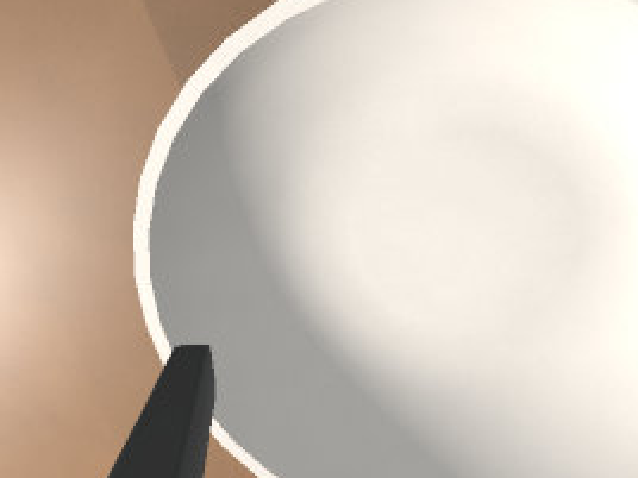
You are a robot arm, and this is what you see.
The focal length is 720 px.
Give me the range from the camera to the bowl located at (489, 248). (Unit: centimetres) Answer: 14.7 cm
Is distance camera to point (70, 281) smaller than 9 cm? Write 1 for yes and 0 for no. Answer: 0
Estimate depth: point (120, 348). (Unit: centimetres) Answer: 18.5 cm
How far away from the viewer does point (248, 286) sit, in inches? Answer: 6.1 in
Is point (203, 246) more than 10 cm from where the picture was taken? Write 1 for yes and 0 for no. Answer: 1
